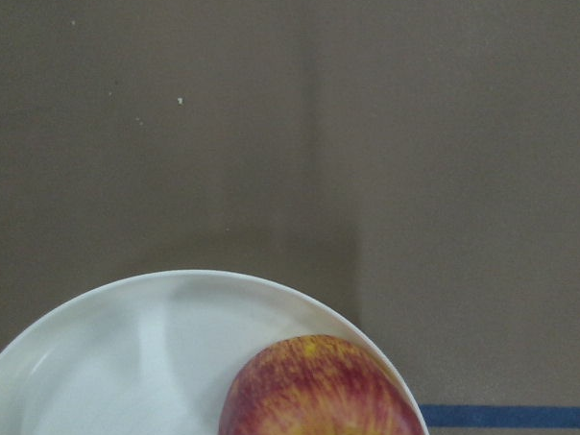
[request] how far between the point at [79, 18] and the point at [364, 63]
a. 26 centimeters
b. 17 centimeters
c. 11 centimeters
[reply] c.
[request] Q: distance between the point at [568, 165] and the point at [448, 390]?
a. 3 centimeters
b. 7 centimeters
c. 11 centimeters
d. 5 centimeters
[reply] c.
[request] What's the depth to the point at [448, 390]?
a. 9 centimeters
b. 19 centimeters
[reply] b.
